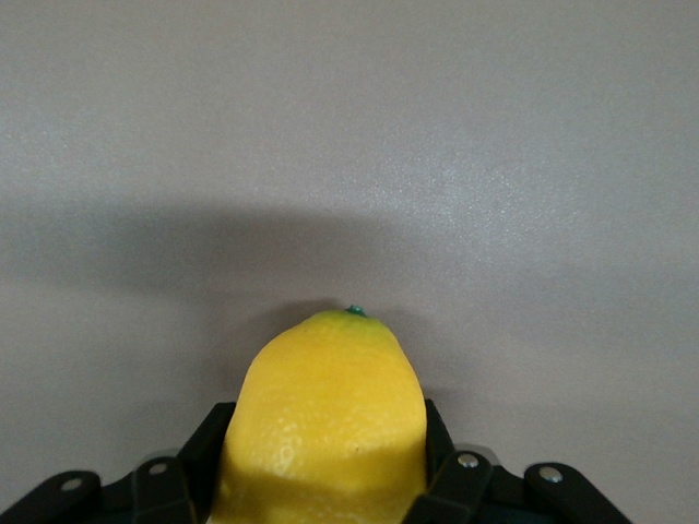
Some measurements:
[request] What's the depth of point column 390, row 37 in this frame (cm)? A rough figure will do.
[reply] 15
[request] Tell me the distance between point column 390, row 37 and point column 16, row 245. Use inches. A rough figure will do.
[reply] 6
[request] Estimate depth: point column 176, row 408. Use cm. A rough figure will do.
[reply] 16
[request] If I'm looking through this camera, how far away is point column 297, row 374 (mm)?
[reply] 121
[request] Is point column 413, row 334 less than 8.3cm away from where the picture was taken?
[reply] No.
